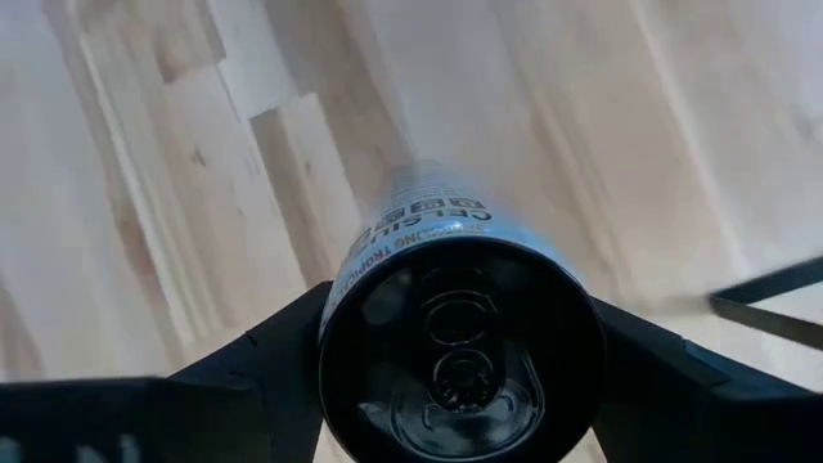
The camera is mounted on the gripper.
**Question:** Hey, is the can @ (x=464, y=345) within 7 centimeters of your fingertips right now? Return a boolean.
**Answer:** True

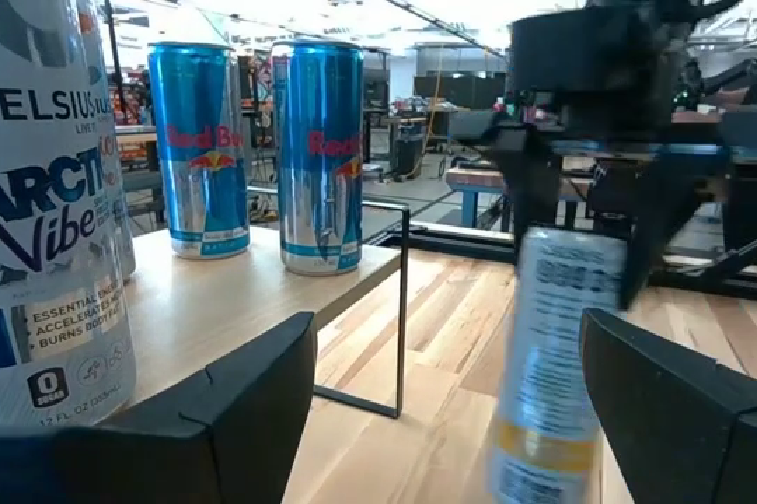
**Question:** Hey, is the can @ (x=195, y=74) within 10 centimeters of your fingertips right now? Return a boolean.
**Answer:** False

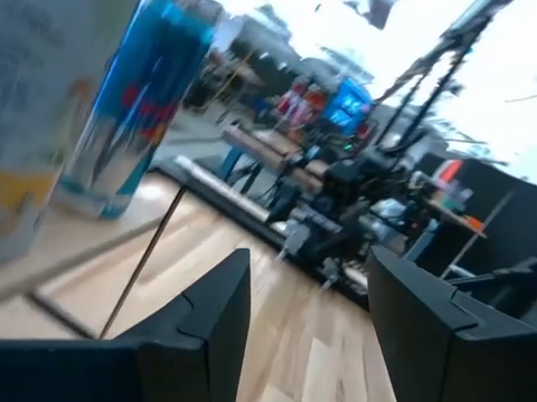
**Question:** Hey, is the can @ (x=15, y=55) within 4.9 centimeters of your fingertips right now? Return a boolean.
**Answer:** False

